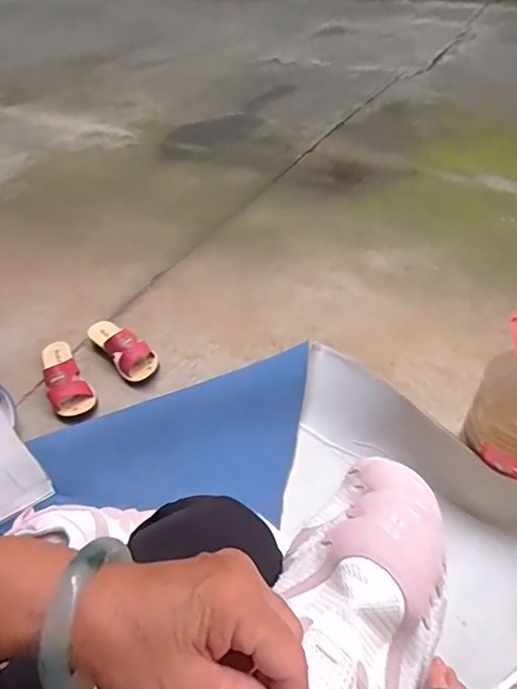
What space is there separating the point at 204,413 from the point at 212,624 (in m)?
0.75

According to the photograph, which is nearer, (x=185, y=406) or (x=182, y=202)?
(x=185, y=406)

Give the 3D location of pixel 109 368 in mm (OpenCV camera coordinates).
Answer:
(-338, 55, 1122)

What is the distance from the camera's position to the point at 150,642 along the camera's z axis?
0.650 feet

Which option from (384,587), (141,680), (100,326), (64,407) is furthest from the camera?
(100,326)

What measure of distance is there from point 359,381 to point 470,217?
2.625 feet

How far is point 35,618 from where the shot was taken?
208 millimetres

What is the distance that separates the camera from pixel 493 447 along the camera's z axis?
0.71 m

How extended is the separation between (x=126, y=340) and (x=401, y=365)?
0.60 m

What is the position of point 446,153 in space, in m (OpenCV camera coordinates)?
(0.686, -0.697, 1.811)

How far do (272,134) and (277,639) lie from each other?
1.90m

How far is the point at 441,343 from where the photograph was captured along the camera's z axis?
1096 mm

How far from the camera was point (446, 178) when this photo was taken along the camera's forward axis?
1657mm

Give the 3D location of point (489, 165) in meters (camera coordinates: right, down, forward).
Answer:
(0.809, -0.625, 1.733)

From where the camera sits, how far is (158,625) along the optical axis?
0.20 meters

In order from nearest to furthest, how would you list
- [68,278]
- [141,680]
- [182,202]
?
[141,680] < [68,278] < [182,202]

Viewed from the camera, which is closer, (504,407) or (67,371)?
(504,407)

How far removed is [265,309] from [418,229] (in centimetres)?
55.2

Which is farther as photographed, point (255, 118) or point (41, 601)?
point (255, 118)

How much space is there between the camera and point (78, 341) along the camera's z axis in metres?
1.21

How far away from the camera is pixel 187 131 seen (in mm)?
2043

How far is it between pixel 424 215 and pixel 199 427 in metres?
0.97

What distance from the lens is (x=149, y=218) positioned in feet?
5.00
